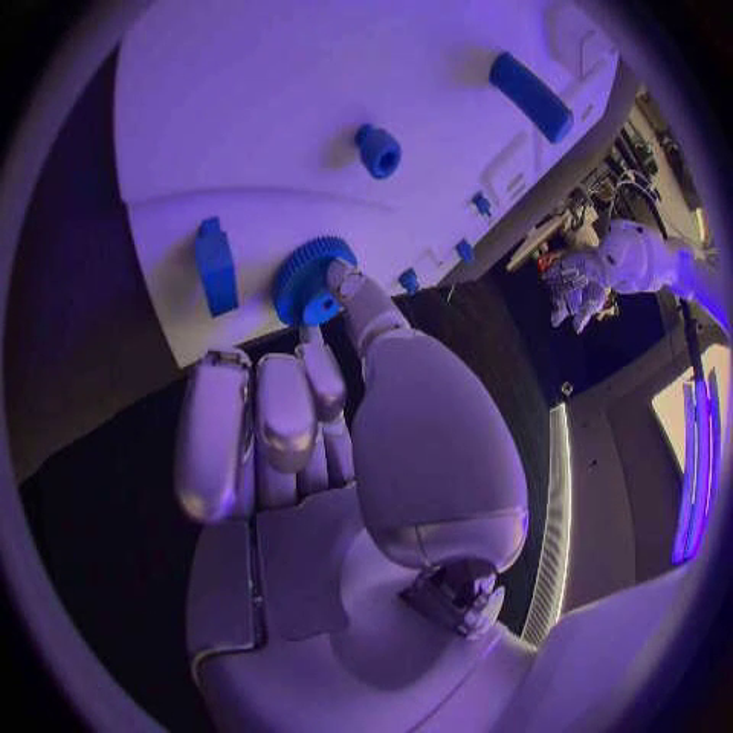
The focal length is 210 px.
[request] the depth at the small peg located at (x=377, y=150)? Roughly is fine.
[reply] It's 0.05 m away.
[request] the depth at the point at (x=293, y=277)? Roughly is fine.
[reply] It's 0.11 m away.
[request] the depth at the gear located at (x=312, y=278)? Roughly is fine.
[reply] It's 0.12 m away.
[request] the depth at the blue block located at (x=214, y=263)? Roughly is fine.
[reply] It's 0.06 m away.
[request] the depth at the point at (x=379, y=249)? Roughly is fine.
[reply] It's 0.15 m away.
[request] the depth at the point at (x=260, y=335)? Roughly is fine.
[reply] It's 0.16 m away.
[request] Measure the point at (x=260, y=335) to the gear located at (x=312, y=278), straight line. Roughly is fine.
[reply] ~0.07 m
